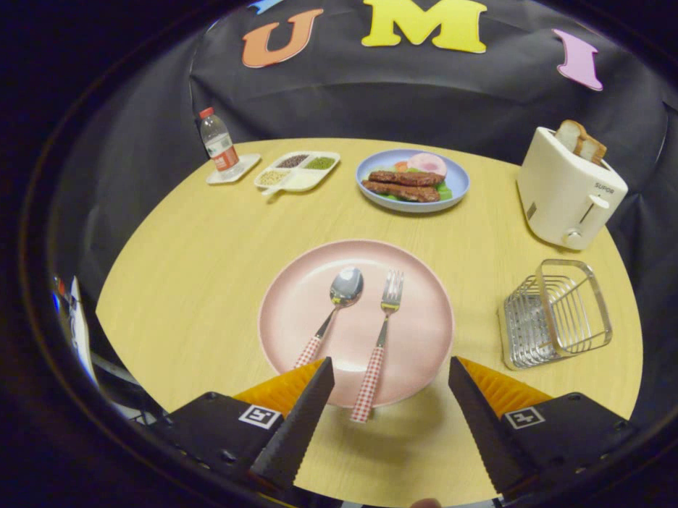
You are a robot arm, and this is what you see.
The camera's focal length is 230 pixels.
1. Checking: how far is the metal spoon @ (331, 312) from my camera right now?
Around 23.4 cm.
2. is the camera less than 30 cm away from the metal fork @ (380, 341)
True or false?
True.
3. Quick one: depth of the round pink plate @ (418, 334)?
Around 20.7 cm.
